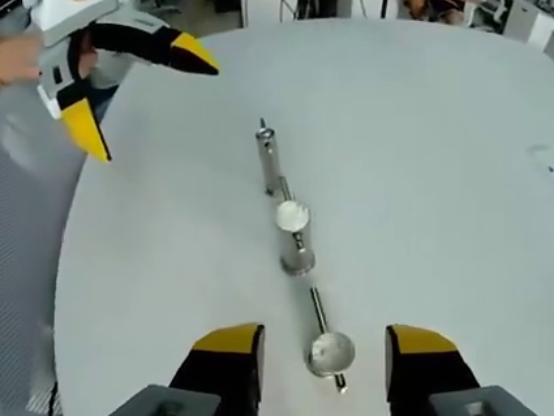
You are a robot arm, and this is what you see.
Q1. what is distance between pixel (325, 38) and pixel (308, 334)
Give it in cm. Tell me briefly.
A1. As the crow flies, pixel (325, 38) to pixel (308, 334) is 45.8 cm.

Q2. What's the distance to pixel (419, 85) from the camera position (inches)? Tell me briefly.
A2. Pixel (419, 85) is at a depth of 12.5 in.

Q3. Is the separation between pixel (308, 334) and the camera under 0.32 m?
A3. Yes

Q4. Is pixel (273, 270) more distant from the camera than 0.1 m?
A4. Yes

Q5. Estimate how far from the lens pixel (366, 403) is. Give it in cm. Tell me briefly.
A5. Pixel (366, 403) appears at a camera distance of 13.8 cm.

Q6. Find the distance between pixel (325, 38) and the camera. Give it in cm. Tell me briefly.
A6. The camera is separated from pixel (325, 38) by 41.5 cm.

